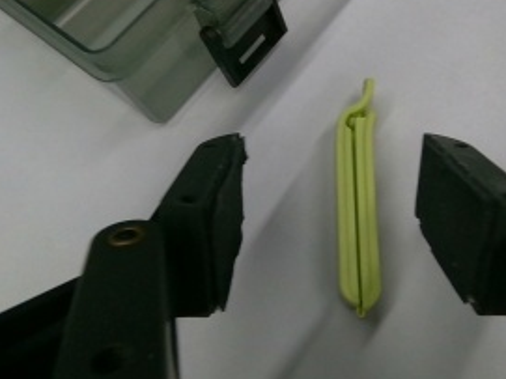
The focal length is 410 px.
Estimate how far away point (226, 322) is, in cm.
11.0
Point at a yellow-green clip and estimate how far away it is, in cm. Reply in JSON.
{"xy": [357, 226], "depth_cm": 10.7}
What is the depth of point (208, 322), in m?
0.11
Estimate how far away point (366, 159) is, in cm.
11.2
